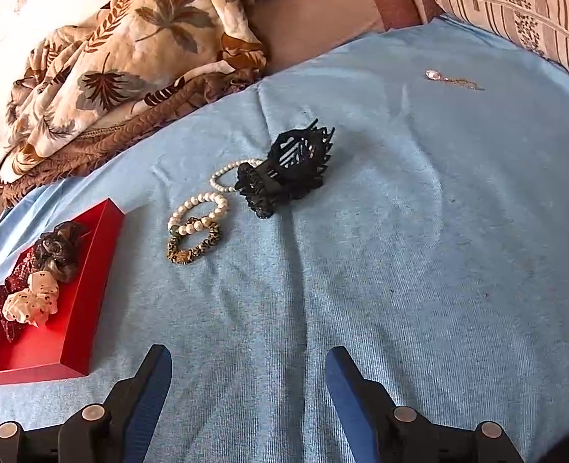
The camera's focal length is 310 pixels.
Q1. The spot at pixel column 220, row 233: more than 20 centimeters from the lens or not?
A1. yes

Q2. Give me the range from the camera to the light blue bedsheet at column 432, row 274. Give it in centimeters. Round it.
A2. 20

Q3. In this image, which is closer: the spot at pixel column 121, row 343 or the spot at pixel column 484, row 224?
A3. spot at pixel column 484, row 224

Q4. Compare the depth of the spot at pixel column 20, row 179 and the spot at pixel column 433, row 289. Which is farther?
A4. spot at pixel column 20, row 179

Q5. i need the depth for the spot at pixel column 89, row 287
Give it in centimeters. Round it.
A5. 29

Q6. Is the spot at pixel column 346, row 176 more than 14 centimeters from where the picture was taken?
A6. yes

